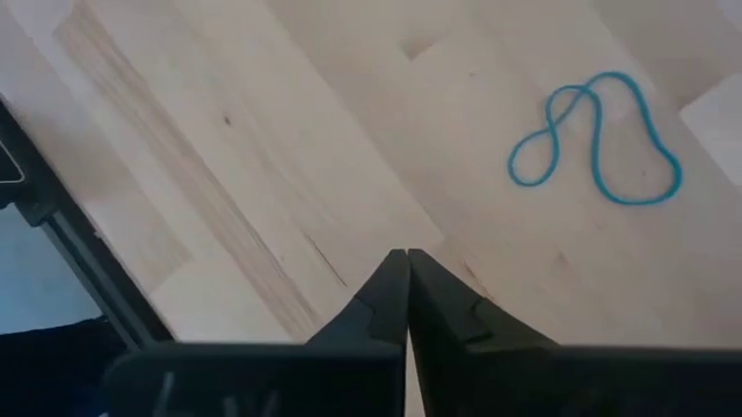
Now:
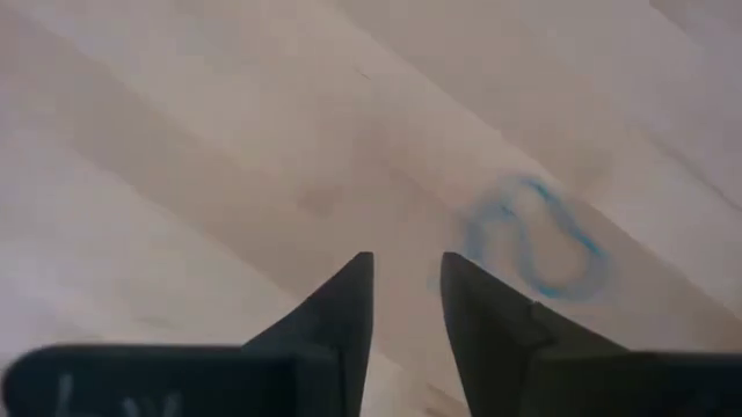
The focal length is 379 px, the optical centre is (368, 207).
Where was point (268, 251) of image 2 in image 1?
[343, 73]
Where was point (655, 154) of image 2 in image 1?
out of view
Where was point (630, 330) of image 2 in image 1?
[679, 258]
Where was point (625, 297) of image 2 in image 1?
[683, 218]
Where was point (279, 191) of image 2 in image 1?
[373, 18]
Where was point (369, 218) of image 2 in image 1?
[447, 64]
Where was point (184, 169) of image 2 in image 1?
out of view
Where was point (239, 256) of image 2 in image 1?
[315, 70]
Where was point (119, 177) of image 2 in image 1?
out of view
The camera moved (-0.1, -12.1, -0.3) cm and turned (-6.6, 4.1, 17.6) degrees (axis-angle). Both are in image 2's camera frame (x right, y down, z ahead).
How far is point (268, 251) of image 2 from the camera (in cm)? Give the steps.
Match in image 1: (343, 73)
Lens distortion: small
Without the rotation = (343, 73) rotated by (6.6, -4.1, -17.6) degrees = (265, 40)
Disparity in y = 40 − 251 = -211 px
Pixels from centre = 40 − 207 = -167 px
Depth = (focal length × move down − pixels from centre × move ahead) ÷ disparity = (379 × (-12.1) − (-167) × (-0.3)) ÷ (-211) = (-4585.9 − 50.1) ÷ (-211) = -4636 ÷ (-211) = 22.0 cm
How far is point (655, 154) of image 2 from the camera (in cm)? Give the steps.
Match in image 1: out of view, so can't triangulate
Estimated depth ≈ 20.2 cm
